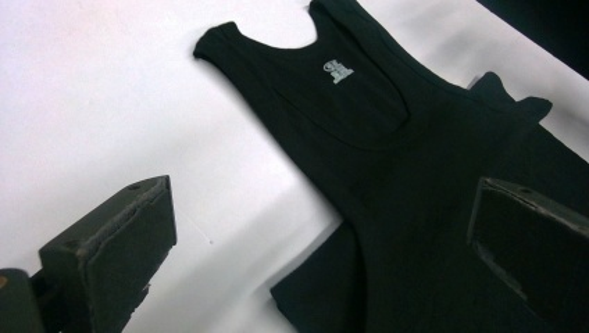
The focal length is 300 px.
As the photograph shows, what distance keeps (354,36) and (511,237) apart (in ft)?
0.974

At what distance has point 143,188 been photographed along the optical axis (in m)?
0.078

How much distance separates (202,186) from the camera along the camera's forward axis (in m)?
0.190

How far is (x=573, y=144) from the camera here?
36.5 centimetres

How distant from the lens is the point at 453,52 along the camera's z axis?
0.391m

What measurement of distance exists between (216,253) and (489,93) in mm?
346

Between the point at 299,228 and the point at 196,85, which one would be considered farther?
the point at 196,85

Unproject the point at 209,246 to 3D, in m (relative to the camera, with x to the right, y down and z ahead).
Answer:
(-0.049, 0.046, 0.173)

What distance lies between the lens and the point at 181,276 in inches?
6.32

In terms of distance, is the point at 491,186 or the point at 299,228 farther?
the point at 299,228

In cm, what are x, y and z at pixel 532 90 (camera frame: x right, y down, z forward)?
(32.4, -10.3, 40.6)

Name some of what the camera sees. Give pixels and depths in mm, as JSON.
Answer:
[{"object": "small pale label", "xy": [338, 71], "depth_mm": 288}]

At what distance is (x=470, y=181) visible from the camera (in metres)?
0.264

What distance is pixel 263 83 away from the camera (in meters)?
0.245

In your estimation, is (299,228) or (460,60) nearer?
(299,228)

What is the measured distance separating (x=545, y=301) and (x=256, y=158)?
171mm

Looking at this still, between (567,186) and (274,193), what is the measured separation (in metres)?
0.320

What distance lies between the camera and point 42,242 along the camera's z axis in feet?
0.489
